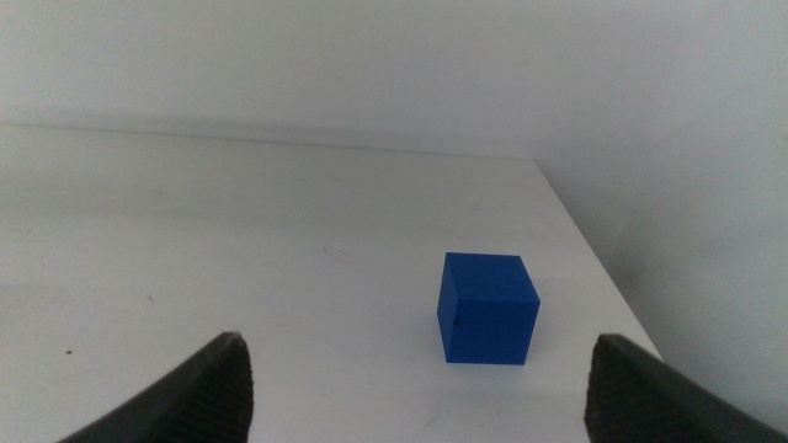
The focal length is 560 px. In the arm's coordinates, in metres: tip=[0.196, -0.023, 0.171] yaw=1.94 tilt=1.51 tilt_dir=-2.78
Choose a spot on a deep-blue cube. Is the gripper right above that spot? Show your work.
Deep-blue cube: pixel (488, 307)
Where the gripper would land: below the picture
Error right in the picture ≈ 0.054 m
Error up in the picture ≈ 0.181 m
Picture right, in the arm's axes = (cos(yaw), sin(yaw)) = (cos(1.94), sin(1.94)) = (-0.361, 0.933)
Picture up, in the arm's axes = (-sin(yaw), cos(yaw)) = (-0.933, -0.361)
Move = error right × picture right + error up × picture up = 0.054 × (-0.361, 0.933) + 0.181 × (-0.933, -0.361) = (-0.188, -0.015) m
New position = tip + move = (0.196, -0.023) + (-0.188, -0.015) = (0.008, -0.038) m
Length of the move = √((-0.188)² + (-0.015)²) = 0.189 m
Lined up (within 0.02 m)? 0.189 ≥ 0.02, so no
